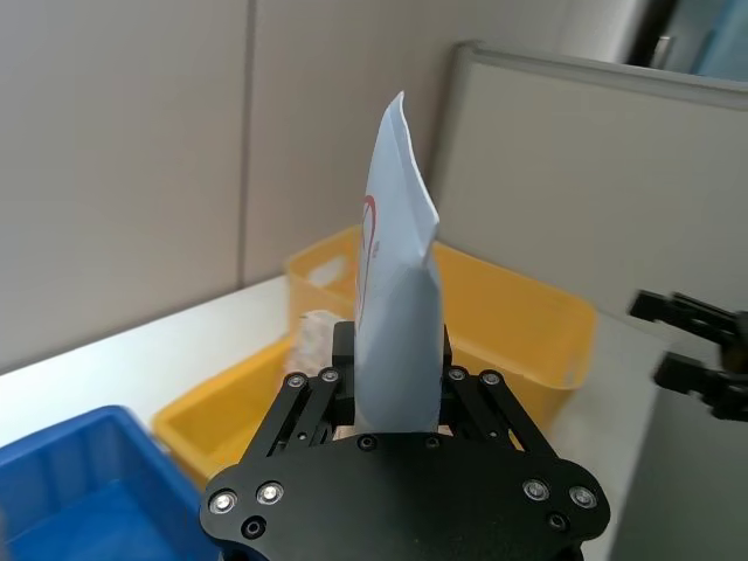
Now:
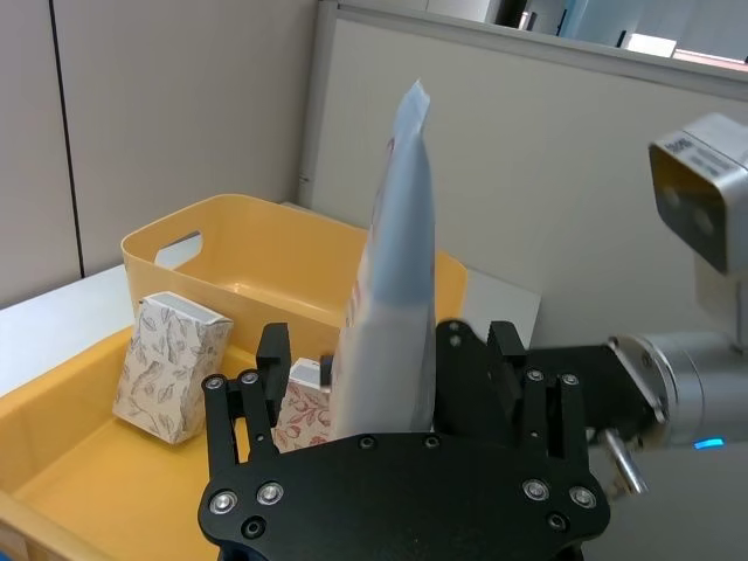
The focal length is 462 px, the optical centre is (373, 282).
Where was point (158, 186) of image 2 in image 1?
[306, 212]
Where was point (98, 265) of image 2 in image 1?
[252, 279]
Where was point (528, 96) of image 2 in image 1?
[670, 138]
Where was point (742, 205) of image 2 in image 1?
out of view
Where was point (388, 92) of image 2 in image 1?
[519, 132]
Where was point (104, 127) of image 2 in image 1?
[273, 163]
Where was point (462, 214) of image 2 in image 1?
[586, 253]
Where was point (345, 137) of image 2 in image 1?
[472, 172]
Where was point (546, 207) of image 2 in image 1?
[682, 252]
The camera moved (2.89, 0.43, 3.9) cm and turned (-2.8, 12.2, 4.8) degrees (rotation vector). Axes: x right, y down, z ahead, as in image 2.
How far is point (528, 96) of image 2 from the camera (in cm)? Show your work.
Same point in image 1: (670, 138)
Lens distortion: small
Corrected for the turn = (670, 138) rotated by (2.8, -12.2, -4.8) degrees = (537, 110)
Parallax in y = 110 - 96 = 14 px
Pixels from centre = 110 - 282 = -172 px
Depth = (focal length * move down - pixels from centre * move ahead) / parallax = (462 * 0.43 - (-172) * 3.9) / 14 = (198.66 - (-670.8)) / 14 = 869.46 / 14 = 62.1 cm
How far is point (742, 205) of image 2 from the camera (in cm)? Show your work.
Same point in image 1: out of view, so can't triangulate
Depth by eye: about 14.4 cm
